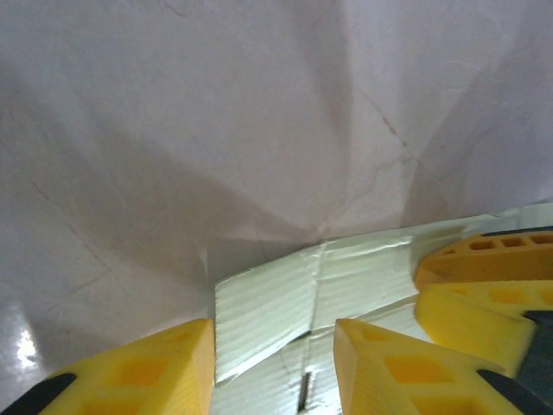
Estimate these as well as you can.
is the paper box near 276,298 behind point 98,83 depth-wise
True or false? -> True
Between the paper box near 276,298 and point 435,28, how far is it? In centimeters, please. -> 10.6 cm
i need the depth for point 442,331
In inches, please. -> 4.7 in
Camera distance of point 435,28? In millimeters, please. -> 114 mm
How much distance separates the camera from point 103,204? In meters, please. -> 0.079 m
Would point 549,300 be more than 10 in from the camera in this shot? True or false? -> False
